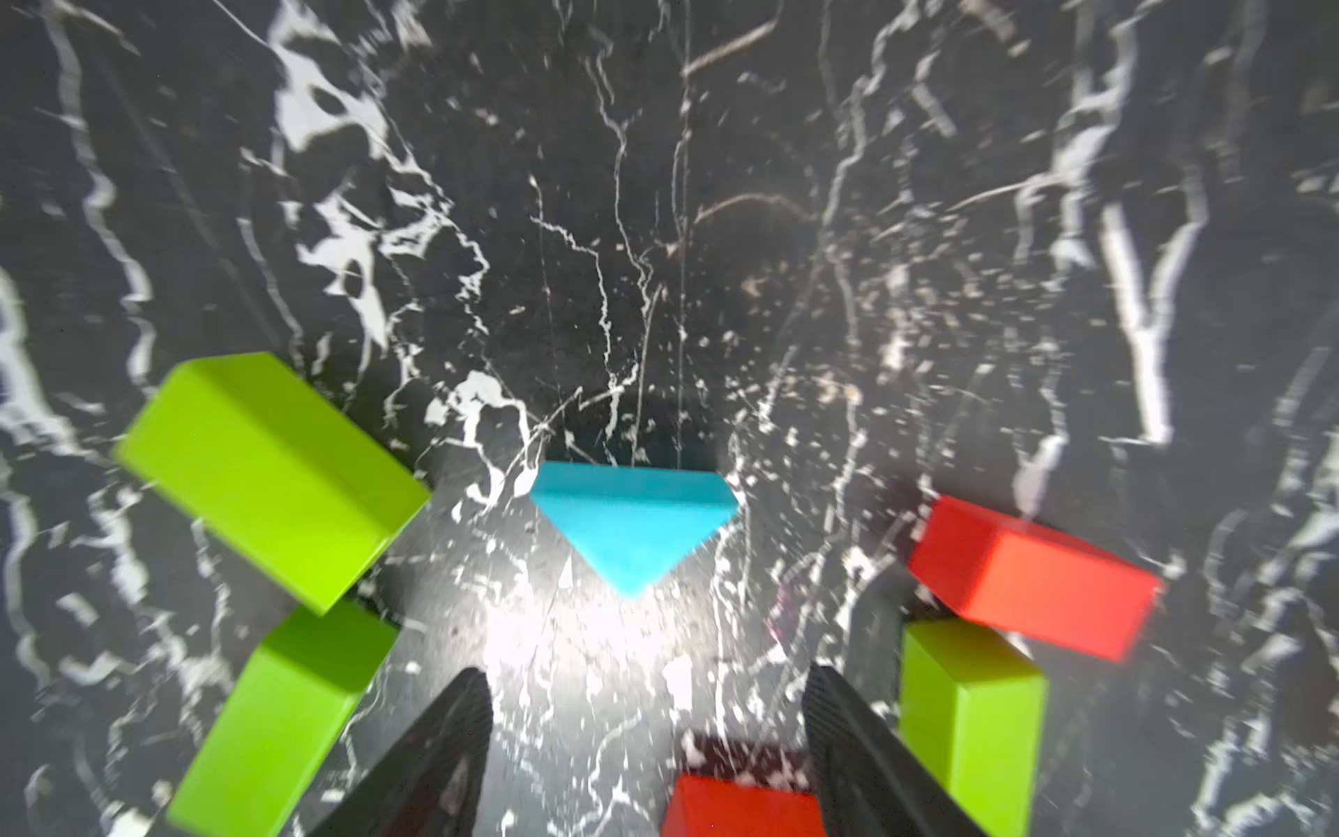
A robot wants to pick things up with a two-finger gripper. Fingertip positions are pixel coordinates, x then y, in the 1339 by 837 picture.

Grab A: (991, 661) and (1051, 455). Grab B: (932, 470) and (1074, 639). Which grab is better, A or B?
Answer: B

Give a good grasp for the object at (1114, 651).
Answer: [[880, 585], [1123, 518]]

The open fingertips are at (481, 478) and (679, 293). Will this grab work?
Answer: No

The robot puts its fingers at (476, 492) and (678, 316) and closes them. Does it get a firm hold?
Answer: No

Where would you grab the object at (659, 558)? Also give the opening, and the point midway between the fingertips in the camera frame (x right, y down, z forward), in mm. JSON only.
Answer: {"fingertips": [[510, 481], [750, 458]], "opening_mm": 74, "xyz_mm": [-7, 14, 144]}

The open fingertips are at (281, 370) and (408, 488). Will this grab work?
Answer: No

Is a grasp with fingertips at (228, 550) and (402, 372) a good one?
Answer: Yes

